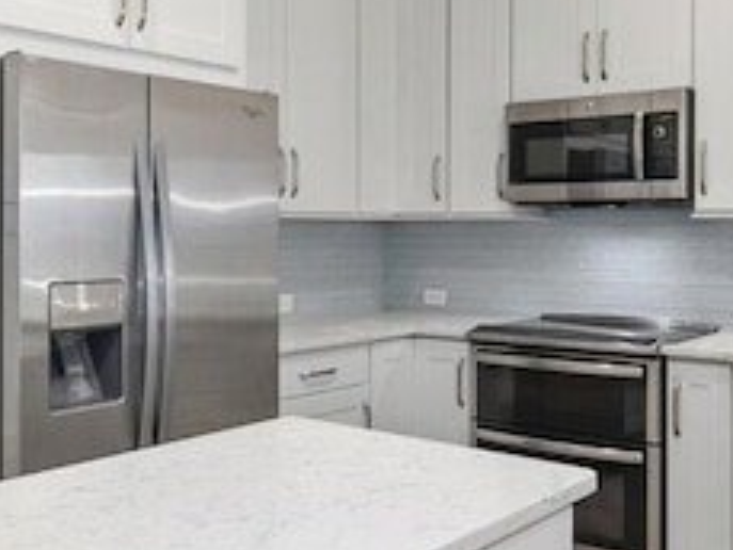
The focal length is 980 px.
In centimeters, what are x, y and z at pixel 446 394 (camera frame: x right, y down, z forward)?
(32, 47, 387)

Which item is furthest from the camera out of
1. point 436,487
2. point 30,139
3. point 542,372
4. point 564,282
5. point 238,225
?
point 564,282

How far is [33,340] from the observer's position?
2386 mm

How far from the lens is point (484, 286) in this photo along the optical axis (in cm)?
453

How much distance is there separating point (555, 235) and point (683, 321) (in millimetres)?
680

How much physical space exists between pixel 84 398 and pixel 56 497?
1108mm

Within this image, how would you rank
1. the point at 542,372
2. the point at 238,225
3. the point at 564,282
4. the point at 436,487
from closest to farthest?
1. the point at 436,487
2. the point at 238,225
3. the point at 542,372
4. the point at 564,282

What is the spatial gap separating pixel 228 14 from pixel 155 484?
204 centimetres

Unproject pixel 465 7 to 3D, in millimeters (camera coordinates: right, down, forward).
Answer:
(425, -1141, 4135)

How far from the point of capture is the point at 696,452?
3295 mm

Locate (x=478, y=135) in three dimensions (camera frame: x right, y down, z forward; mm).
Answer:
(477, -594, 4132)

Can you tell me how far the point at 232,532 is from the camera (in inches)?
50.4

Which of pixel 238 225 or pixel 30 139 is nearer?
pixel 30 139

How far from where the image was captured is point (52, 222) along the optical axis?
7.91 ft

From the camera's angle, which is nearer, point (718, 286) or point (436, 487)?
point (436, 487)

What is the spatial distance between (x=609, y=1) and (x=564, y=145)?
58cm

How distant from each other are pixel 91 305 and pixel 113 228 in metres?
0.21

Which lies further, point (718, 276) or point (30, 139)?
point (718, 276)

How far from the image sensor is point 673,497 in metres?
3.36

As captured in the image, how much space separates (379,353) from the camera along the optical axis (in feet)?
12.7

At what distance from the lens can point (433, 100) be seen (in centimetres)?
425

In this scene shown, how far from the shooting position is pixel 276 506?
1.40 meters

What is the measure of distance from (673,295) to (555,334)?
66 centimetres
